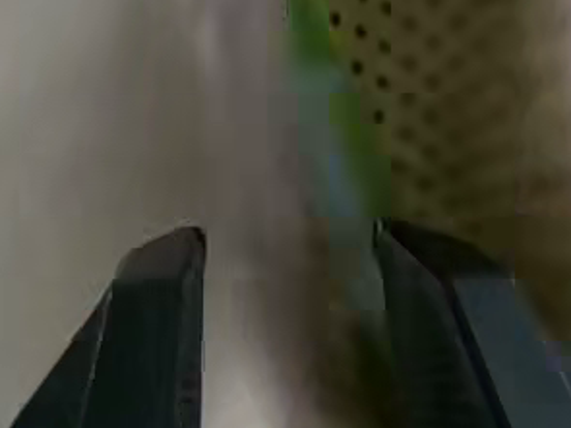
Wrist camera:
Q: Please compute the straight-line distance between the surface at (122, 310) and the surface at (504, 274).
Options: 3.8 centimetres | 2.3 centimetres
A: 3.8 centimetres
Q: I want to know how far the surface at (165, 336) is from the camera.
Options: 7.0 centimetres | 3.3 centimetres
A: 7.0 centimetres
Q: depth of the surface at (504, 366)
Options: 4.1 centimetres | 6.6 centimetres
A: 6.6 centimetres
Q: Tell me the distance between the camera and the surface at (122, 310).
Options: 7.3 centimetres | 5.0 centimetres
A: 7.3 centimetres
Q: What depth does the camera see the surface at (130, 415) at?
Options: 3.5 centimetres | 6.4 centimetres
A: 6.4 centimetres
